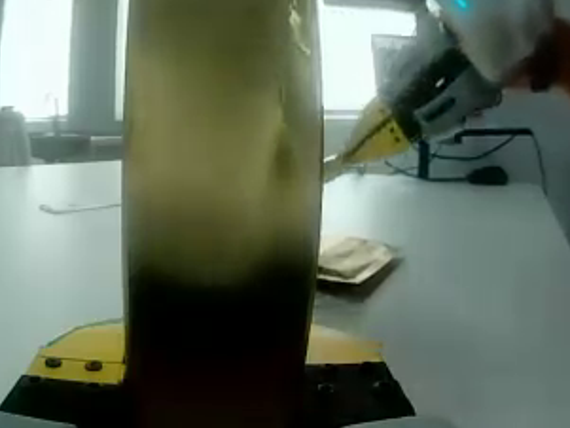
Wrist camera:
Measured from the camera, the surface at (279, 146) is 7 centimeters away.
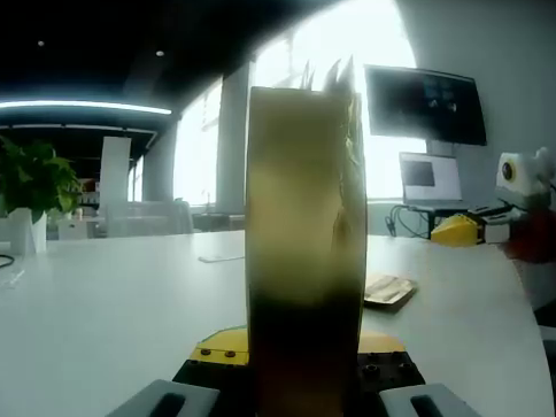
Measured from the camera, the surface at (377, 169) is 160 centimeters away.
